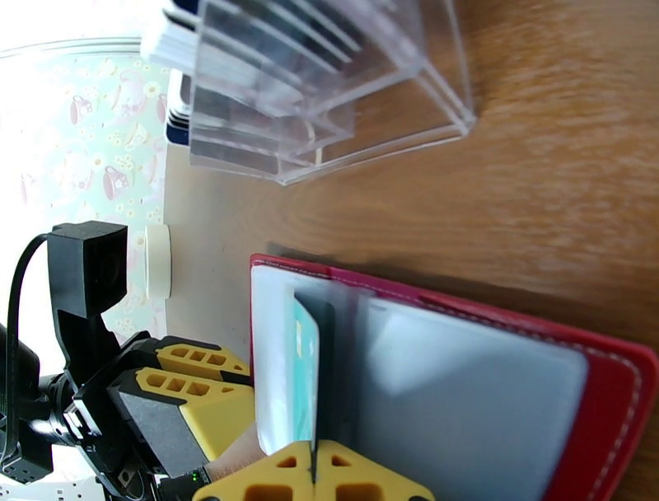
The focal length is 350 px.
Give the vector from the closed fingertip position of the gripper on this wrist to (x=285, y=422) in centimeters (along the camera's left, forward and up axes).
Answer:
(1.8, 3.8, -1.1)

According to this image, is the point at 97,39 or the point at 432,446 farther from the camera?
the point at 97,39

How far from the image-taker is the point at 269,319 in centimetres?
13.9

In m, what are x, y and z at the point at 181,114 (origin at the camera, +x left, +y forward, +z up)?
(0.039, 0.081, 0.043)

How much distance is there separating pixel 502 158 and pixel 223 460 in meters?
0.33

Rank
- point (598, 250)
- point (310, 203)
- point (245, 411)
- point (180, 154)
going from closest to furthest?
point (598, 250) → point (310, 203) → point (245, 411) → point (180, 154)

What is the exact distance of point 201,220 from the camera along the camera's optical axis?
289 mm

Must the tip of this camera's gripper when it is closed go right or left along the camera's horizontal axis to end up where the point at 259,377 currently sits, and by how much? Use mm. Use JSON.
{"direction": "left", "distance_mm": 32}

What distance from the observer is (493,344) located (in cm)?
6.3

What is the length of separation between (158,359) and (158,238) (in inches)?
13.69

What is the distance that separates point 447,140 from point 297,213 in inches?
3.01

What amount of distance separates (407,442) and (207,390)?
105 millimetres

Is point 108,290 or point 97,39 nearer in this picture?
point 108,290

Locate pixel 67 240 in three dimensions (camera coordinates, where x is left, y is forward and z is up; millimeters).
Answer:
(123, 128, 15)

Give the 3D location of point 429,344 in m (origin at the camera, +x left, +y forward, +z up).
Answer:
(-0.024, 0.076, -0.016)

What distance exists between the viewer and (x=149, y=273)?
1.474 feet

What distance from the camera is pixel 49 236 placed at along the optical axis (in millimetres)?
129

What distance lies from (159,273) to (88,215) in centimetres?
24.8

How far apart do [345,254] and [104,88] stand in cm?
68.7

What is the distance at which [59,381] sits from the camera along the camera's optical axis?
16.4 cm

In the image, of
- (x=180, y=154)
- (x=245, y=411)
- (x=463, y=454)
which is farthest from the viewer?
(x=180, y=154)

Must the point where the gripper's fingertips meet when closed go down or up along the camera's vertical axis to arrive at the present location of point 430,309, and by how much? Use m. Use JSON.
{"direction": "up", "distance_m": 0.040}

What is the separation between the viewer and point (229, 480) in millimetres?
64

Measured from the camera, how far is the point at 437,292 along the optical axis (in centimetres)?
7.8

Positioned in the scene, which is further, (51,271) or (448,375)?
(51,271)

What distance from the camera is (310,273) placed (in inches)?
4.68

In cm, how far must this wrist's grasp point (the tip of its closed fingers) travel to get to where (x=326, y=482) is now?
2.4
